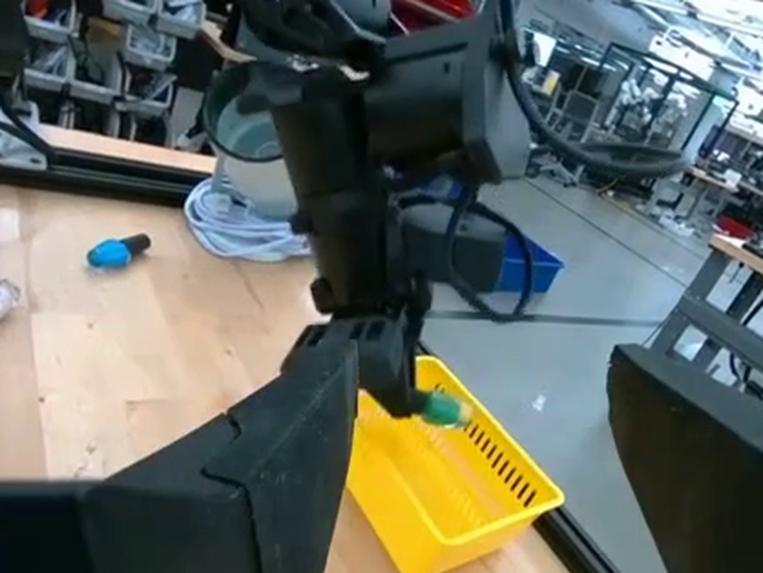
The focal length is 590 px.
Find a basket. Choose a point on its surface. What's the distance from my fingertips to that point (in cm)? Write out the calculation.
Where the fingertips would meet: at (477, 363), depth ≈ 10.9 cm
Basket: at (451, 489), depth ≈ 42.7 cm
Forward = object depth - fingertip depth = 42.7 - 10.9 = 31.8 cm
Right of the fingertips ≈ 1.2 cm
Down from the fingertips ≈ 14.6 cm
Distance = √(forward² + right² + down²) = √(31.8² + 1.2² + 14.6²) = 35.0 cm
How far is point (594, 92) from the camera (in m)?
5.356
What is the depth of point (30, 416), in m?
0.347
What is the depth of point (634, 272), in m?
4.705
